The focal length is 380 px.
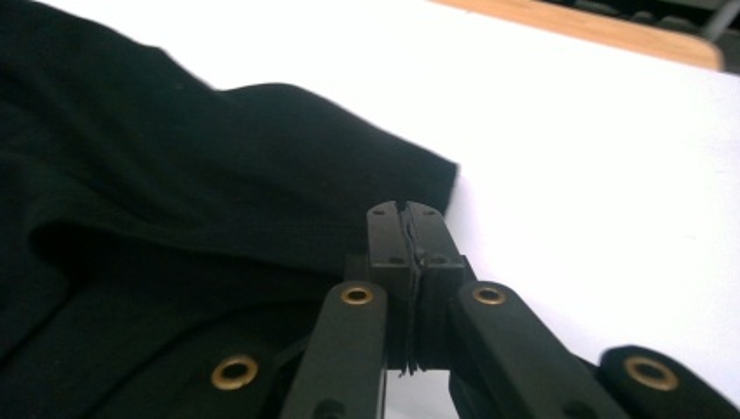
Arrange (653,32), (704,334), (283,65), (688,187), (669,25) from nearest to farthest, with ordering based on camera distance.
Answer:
(704,334), (688,187), (283,65), (653,32), (669,25)

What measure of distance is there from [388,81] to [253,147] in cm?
10.2

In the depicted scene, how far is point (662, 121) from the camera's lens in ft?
0.78

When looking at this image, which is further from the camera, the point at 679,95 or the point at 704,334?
the point at 679,95

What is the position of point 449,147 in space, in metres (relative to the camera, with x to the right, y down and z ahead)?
(0.046, -0.035, 0.216)

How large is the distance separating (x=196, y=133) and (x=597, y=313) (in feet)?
0.72

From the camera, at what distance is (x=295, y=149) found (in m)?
0.21

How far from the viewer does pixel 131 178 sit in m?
0.20

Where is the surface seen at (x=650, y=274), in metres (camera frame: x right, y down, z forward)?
(0.126, 0.029, 0.169)

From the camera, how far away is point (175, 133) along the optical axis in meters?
0.21

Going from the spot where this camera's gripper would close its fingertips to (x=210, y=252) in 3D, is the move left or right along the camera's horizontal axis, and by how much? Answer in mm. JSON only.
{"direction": "left", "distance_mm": 79}

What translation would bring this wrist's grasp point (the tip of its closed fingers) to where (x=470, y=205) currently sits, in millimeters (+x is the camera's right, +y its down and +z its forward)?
(42, -9, 78)

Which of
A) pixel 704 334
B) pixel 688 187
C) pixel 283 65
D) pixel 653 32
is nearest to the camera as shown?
pixel 704 334

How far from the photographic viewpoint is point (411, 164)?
202mm

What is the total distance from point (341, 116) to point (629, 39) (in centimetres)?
29.1

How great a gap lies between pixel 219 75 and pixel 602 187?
241 mm

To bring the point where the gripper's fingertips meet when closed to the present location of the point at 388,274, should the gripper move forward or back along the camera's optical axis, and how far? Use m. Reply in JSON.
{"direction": "back", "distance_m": 0.032}

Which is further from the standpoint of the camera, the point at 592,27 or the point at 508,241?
the point at 592,27

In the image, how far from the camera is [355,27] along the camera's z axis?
29.5 centimetres

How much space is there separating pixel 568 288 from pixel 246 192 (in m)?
0.16

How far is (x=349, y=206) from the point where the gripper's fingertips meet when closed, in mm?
78

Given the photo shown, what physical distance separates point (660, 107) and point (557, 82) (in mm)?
66

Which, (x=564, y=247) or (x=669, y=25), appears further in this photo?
(x=669, y=25)

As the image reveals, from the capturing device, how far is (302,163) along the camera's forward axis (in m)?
0.20

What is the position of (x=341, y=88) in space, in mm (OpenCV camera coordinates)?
(-18, -79, 247)

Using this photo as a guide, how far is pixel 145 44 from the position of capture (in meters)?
0.27

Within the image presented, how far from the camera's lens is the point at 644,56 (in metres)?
0.28
